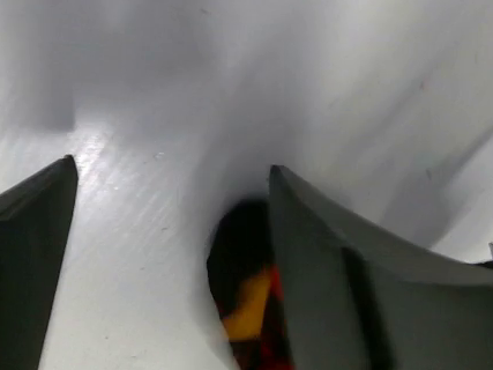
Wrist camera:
* **left or right the sock at pixel (247,295):** Right
